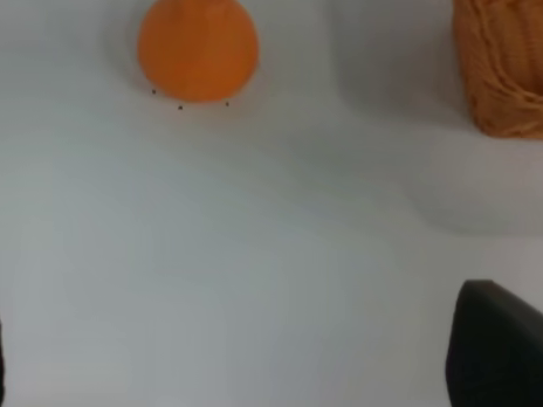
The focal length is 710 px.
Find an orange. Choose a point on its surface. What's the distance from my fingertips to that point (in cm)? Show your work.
Where the fingertips would meet: pixel (228, 334), depth ≈ 12.4 cm
Orange: pixel (198, 42), depth ≈ 45.0 cm
Forward = object depth - fingertip depth = 45.0 - 12.4 = 32.6 cm
Right of the fingertips ≈ -1.0 cm
Down from the fingertips ≈ -10.5 cm
Distance = √(forward² + right² + down²) = √(32.6² + (-1.0)² + (-10.5)²) = 34.3 cm
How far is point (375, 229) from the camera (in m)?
0.471
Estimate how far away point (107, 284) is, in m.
0.447
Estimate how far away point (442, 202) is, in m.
0.482
